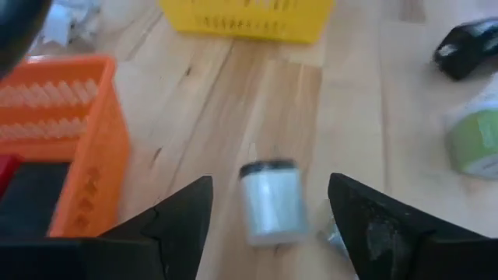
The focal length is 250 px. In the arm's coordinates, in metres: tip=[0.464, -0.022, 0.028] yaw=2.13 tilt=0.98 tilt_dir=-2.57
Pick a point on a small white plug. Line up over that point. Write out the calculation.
Small white plug: pixel (271, 200)
Going straight down, the gripper lands at: (273, 190)
Gap right in the picture ≈ -0.002 m
Gap up in the picture ≈ -0.005 m
Picture right, in the arm's axes = (cos(yaw), sin(yaw)) = (cos(2.13), sin(2.13)) = (-0.531, 0.848)
Picture up, in the arm's axes = (-sin(yaw), cos(yaw)) = (-0.848, -0.531)
Move = gap right × picture right + gap up × picture up = -0.002 × (-0.531, 0.848) + (-0.005) × (-0.848, -0.531) = (0.005, 0.001) m
Goal = tip + move = (0.464, -0.022) + (0.005, 0.001) = (0.469, -0.021) m
Length of the move = √(0.005² + 0.001²) = 0.005 m
Lined up already (within 0.02 m)? 0.005 < 0.02, so yes
